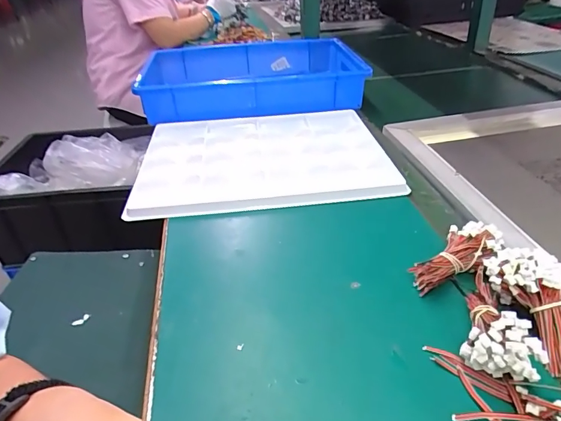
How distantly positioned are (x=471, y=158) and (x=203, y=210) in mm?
437

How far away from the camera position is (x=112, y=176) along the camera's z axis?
3.620ft

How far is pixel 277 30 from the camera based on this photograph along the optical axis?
4.665 ft

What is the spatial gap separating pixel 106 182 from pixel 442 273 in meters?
0.956

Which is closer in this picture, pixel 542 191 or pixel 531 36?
pixel 542 191

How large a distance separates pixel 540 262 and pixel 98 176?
105.4cm

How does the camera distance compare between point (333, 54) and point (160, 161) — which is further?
point (333, 54)

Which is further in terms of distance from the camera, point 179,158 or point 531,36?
point 531,36

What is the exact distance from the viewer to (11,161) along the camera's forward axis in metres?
1.274

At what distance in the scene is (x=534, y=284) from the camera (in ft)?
1.089

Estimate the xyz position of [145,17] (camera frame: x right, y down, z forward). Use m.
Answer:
(-0.405, -0.580, 1.240)

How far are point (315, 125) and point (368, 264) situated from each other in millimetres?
337

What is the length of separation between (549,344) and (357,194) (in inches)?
10.54

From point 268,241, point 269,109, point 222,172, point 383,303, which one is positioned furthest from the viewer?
point 269,109

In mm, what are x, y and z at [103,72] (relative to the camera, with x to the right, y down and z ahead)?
(-551, -430, 1283)

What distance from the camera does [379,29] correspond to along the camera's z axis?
1.474m

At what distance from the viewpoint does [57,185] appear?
1104mm

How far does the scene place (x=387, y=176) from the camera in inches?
21.87

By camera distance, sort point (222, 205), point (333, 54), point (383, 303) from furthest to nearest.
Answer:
point (333, 54), point (222, 205), point (383, 303)

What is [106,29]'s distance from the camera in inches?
51.71

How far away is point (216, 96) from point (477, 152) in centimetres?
46.0

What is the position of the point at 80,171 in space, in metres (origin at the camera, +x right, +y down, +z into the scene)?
(-0.540, -0.105, 1.115)

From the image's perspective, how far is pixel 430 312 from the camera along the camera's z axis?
374 millimetres
